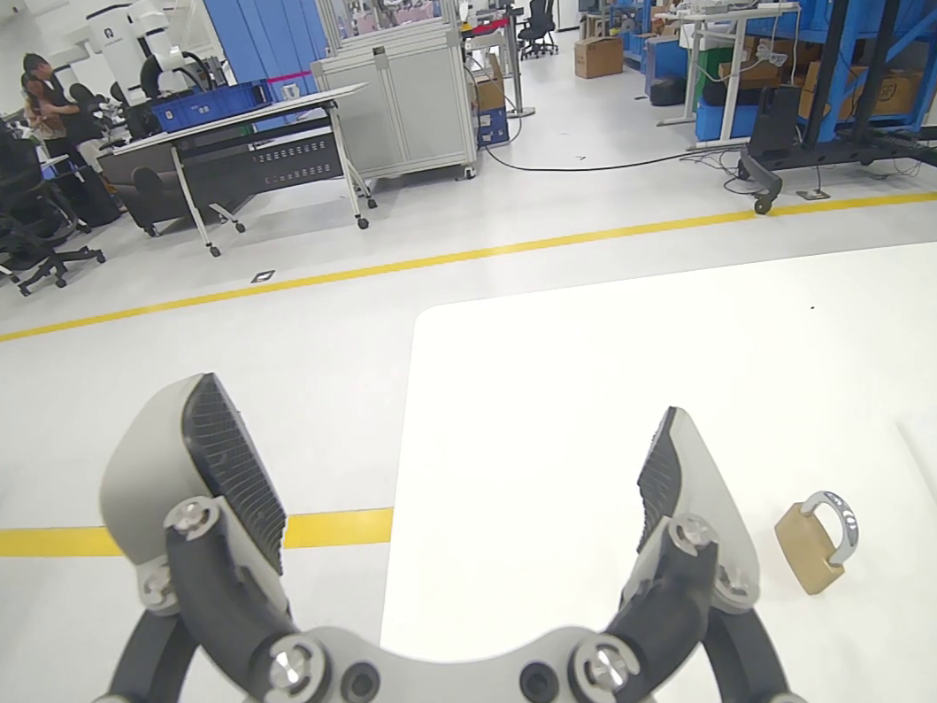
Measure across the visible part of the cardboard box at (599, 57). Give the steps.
Actual size ~ 57.9 cm
Opposite edges: (575, 57), (623, 57)
Size in pixels = 623 - 575 = 48 px
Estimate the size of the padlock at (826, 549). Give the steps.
Actual size ~ 4.2 cm
Opposite edges: (801, 503), (841, 574)
Size in pixels = sqrt((841 - 801)**2 + (574 - 503)**2) = 81 px
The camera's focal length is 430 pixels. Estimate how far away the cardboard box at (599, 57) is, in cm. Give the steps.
Depth = focal length * actual size / size in pixels = 430 * 57.9 / 48 = 518.7 cm
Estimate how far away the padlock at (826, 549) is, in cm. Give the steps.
Depth = focal length * actual size / size in pixels = 430 * 4.2 / 81 = 22.3 cm
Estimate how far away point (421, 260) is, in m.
2.28
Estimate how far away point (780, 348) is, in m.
0.38
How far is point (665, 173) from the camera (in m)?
2.50
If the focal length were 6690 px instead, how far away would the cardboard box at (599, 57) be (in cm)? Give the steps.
Depth = focal length * actual size / size in pixels = 6690 * 57.9 / 48 = 8069.8 cm
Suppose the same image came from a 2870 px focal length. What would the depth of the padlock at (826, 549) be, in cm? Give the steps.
Depth = focal length * actual size / size in pixels = 2870 * 4.2 / 81 = 148.8 cm
